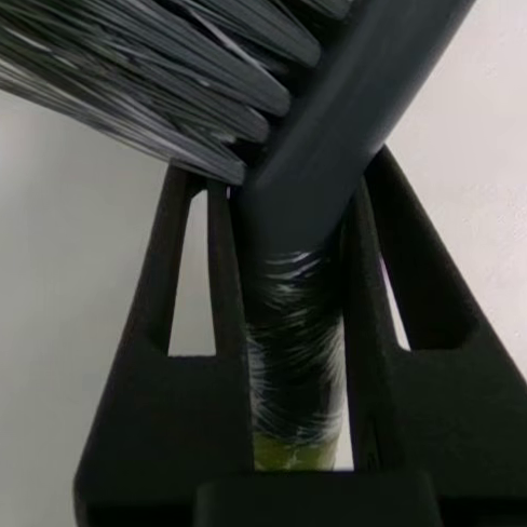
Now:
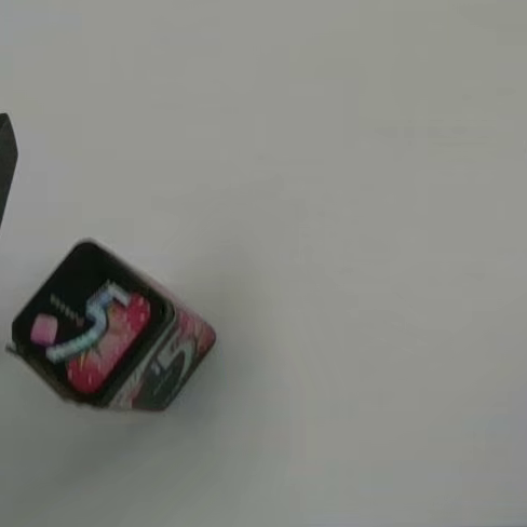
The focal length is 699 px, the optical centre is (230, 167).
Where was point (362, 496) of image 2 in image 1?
out of view
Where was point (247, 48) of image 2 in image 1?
[28, 290]
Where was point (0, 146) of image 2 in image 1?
on the gripper
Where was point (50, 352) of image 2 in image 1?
out of view
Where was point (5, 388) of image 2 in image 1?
out of view
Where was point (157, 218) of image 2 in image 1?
out of view
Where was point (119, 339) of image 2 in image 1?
out of view
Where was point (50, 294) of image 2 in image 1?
out of view
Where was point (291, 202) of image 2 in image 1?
out of view
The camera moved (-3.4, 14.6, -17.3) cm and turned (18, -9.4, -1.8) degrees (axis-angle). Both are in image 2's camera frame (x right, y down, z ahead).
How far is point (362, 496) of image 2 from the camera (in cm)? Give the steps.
Same point in image 1: out of view, so can't triangulate
Depth ≈ 25.9 cm
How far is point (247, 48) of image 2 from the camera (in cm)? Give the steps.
Same point in image 1: (28, 290)
Lens distortion: small
With the camera's turn undone = (28, 290) rotated by (-18, 9.4, 1.8) degrees = (126, 524)
Shift in y = 524 - 48 = 476 px
Pixels from centre = 524 - 167 = 357 px
Depth = (focal length * move down - pixels from centre * move ahead) / shift = (699 * 14.6 - 357 * (-17.3)) / 476 = (10205.4 - (-6176.1)) / 476 = 16381.5 / 476 = 34.4 cm
